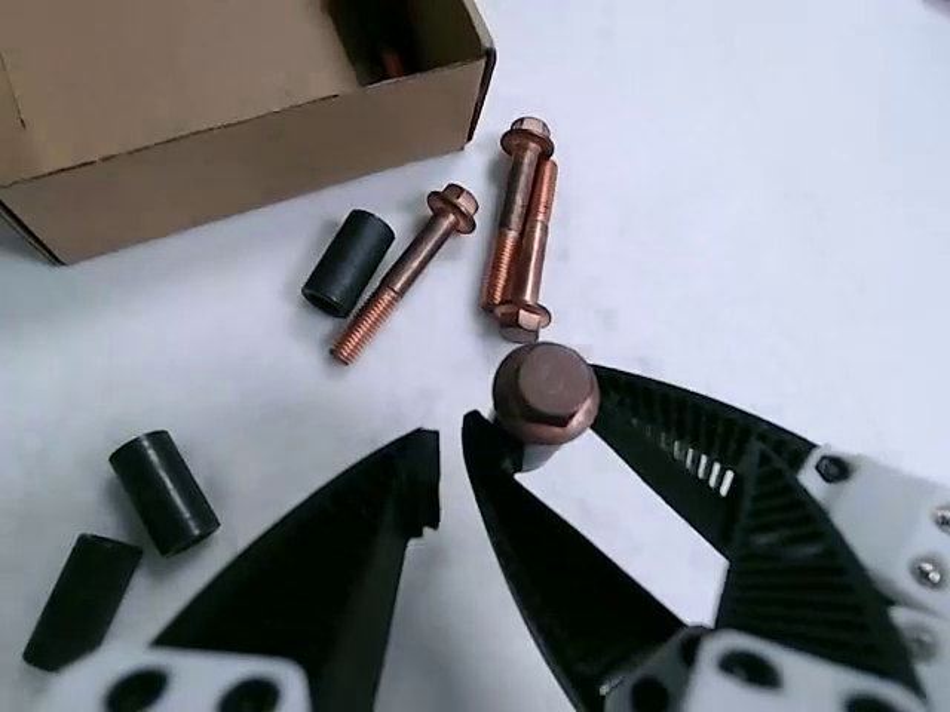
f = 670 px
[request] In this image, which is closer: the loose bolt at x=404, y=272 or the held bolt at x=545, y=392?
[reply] the held bolt
